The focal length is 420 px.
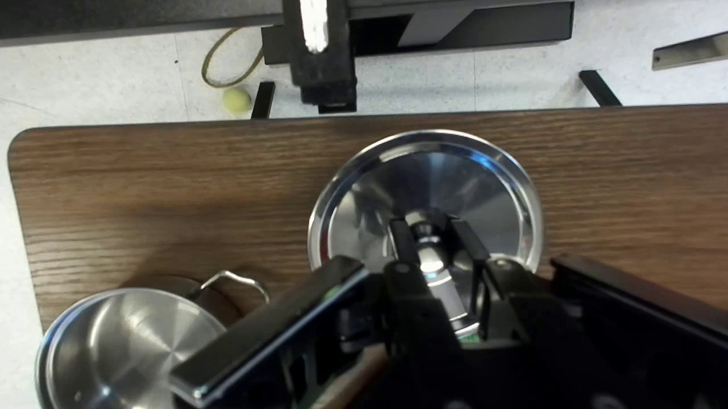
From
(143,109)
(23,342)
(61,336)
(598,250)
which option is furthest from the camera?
(23,342)

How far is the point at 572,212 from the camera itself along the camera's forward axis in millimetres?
209

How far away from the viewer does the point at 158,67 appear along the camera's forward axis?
88.8cm

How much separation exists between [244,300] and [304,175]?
75mm

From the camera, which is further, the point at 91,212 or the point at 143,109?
the point at 143,109

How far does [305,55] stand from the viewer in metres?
0.114

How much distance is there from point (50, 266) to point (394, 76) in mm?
698

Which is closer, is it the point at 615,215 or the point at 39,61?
the point at 615,215

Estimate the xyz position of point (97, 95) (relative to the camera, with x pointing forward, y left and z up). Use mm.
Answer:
(903, 576, 238)

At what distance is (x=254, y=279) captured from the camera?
222 mm

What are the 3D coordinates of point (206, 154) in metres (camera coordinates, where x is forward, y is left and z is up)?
(0.210, 0.079, 0.026)

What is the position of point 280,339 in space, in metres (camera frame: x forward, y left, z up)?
(0.096, 0.019, -0.031)

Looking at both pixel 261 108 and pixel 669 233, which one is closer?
pixel 669 233

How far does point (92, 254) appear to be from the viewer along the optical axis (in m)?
0.221

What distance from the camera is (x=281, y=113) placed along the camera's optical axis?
89.3 cm

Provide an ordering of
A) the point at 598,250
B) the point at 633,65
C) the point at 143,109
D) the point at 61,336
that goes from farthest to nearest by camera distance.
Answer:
1. the point at 143,109
2. the point at 633,65
3. the point at 598,250
4. the point at 61,336

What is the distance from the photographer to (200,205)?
0.214m

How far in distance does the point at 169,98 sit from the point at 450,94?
23.46 inches

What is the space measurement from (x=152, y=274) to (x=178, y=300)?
0.114 ft

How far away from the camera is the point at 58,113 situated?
91.3cm

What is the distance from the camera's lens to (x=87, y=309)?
19.3 centimetres

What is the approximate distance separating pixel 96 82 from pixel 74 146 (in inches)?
33.18

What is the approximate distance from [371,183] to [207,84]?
82.6 cm
